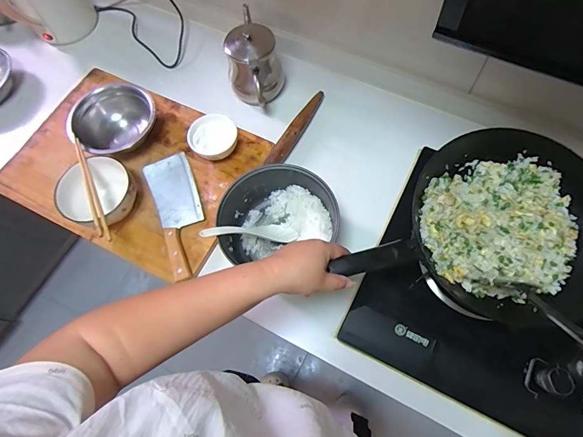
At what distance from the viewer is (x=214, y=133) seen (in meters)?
0.75

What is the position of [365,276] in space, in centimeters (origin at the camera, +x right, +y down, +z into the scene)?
(13.7, 10.7, 67.6)

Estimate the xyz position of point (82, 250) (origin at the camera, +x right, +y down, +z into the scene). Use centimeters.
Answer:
(-85.6, 13.0, 154.0)

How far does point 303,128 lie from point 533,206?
0.46 meters

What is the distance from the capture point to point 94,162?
28.21 inches

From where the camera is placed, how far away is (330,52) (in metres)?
0.89

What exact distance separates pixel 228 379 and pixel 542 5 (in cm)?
97.4

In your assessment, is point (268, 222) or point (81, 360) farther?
point (268, 222)

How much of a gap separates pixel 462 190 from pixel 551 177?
0.455 ft

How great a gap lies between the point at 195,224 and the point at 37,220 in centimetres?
92.0

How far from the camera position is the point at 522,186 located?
60.3 cm

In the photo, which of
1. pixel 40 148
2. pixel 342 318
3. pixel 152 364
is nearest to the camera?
pixel 152 364

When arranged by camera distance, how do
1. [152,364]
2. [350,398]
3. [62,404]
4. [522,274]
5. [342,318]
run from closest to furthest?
1. [62,404]
2. [152,364]
3. [522,274]
4. [342,318]
5. [350,398]

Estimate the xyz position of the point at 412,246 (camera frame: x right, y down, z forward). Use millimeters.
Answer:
(175, 41, 522)

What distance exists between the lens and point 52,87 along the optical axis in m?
0.94

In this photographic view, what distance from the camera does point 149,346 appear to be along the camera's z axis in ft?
1.22

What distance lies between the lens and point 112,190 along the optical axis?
2.533ft

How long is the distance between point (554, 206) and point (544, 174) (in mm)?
56

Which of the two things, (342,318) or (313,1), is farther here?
(313,1)

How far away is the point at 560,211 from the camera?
0.59 meters

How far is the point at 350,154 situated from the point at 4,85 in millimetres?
824

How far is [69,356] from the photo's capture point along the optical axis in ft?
1.12

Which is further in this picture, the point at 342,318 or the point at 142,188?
the point at 142,188
